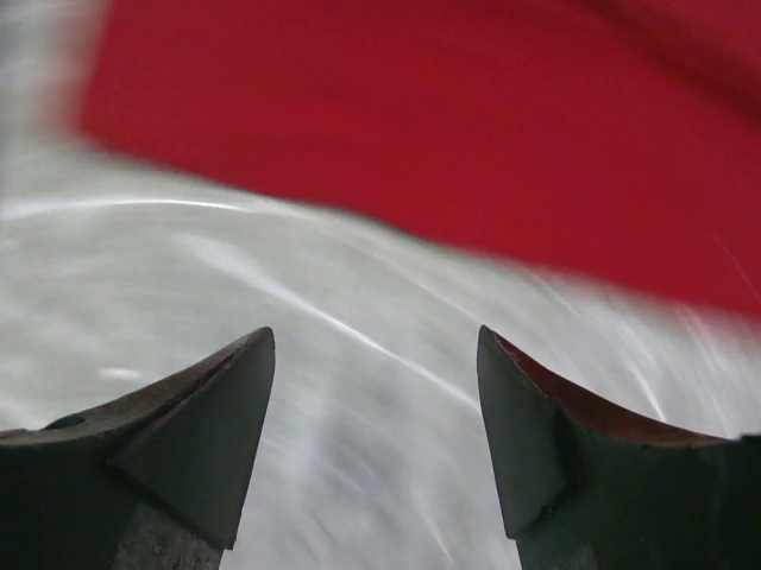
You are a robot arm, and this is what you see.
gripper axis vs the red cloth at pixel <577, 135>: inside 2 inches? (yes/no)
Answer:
no
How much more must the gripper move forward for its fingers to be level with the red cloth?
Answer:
4.9 inches
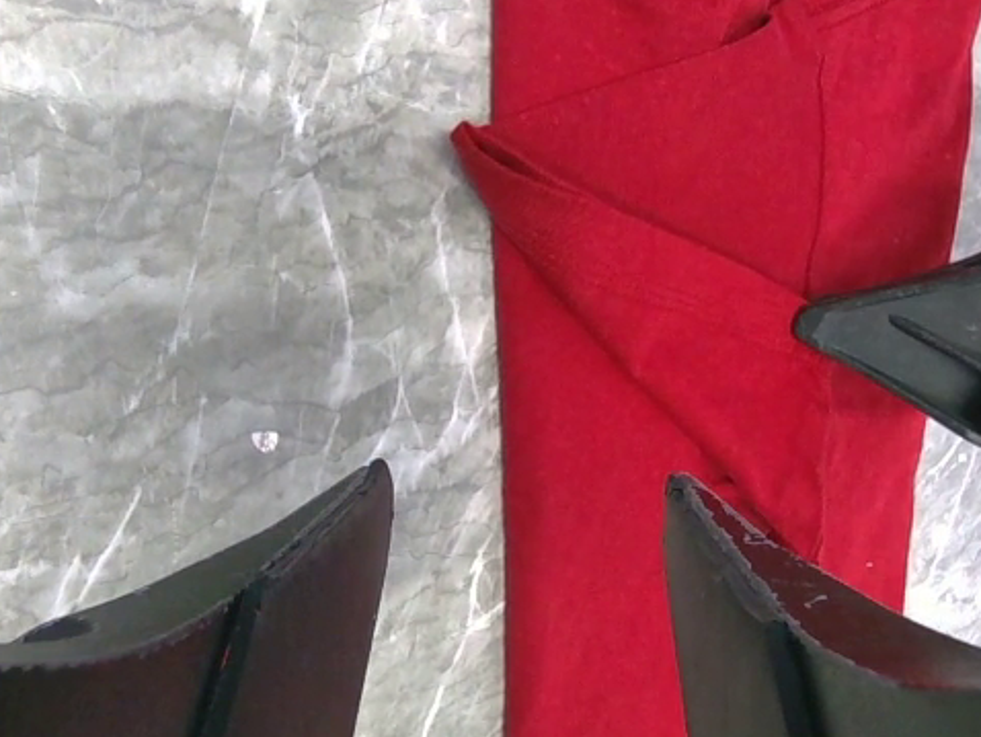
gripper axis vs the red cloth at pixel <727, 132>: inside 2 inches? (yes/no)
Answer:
no
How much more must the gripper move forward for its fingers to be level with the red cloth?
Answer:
6.8 inches
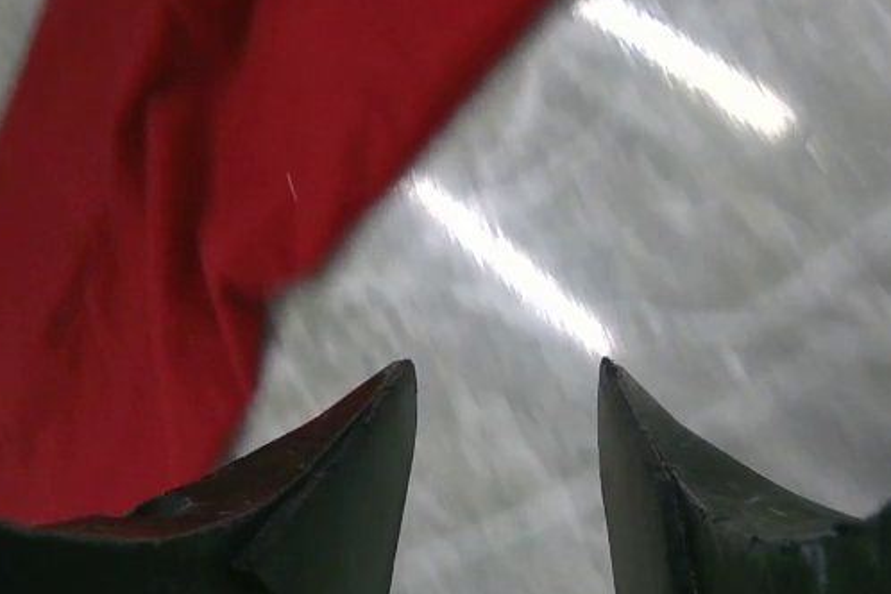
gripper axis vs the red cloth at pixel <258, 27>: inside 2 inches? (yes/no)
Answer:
no
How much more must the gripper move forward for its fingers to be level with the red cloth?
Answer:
7.5 inches
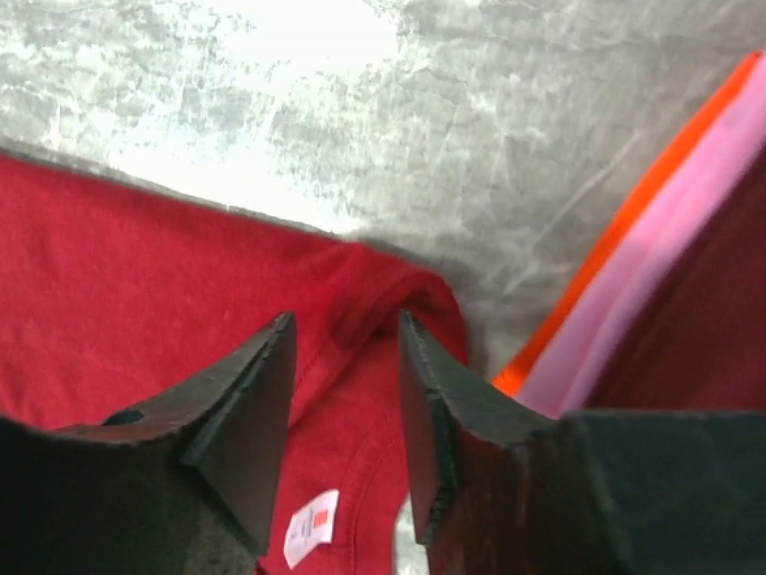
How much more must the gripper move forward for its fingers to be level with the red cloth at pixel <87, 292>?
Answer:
1.6 inches
